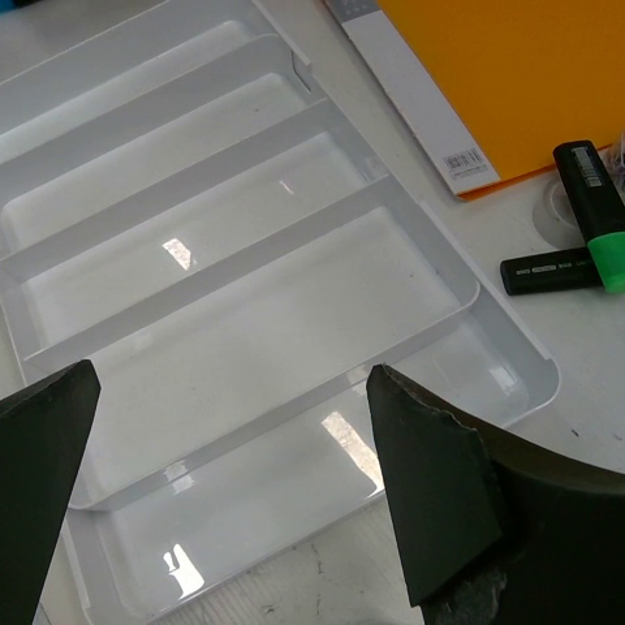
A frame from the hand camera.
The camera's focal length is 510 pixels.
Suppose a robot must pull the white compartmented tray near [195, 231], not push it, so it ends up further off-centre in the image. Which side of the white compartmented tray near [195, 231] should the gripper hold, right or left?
Left.
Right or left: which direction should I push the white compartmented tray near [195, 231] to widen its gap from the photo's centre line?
Left.
